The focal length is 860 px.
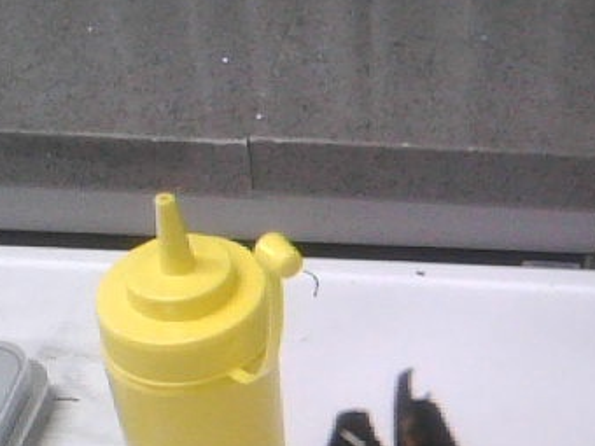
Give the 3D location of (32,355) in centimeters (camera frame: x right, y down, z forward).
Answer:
(-15.2, 7.7, 51.3)

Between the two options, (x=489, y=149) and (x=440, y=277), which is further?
(x=440, y=277)

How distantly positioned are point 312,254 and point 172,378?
0.297m

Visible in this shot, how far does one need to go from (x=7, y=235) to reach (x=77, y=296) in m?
0.081

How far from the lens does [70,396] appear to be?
0.486 meters

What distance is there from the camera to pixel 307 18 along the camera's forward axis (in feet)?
2.187

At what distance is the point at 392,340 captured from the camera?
510 millimetres

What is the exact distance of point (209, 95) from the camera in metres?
0.567

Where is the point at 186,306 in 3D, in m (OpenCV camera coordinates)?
(-0.036, 0.028, 0.289)

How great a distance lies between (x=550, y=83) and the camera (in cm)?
57.1

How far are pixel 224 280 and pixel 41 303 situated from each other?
0.287 meters

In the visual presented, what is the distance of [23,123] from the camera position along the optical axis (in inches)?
21.40

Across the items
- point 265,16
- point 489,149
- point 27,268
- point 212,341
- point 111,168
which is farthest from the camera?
point 265,16

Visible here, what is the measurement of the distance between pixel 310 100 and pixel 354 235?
0.303 ft

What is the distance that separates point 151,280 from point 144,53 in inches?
14.10

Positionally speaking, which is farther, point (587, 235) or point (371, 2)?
point (371, 2)

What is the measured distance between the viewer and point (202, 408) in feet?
0.988

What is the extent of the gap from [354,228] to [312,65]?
0.121 m

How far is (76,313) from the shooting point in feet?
1.772

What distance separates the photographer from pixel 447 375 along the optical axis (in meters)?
0.485

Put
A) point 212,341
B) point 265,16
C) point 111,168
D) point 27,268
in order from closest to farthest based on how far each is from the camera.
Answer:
point 212,341 < point 111,168 < point 27,268 < point 265,16

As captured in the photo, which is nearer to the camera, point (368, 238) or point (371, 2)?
point (368, 238)

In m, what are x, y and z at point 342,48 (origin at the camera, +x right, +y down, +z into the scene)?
(0.032, -0.126, 0.622)
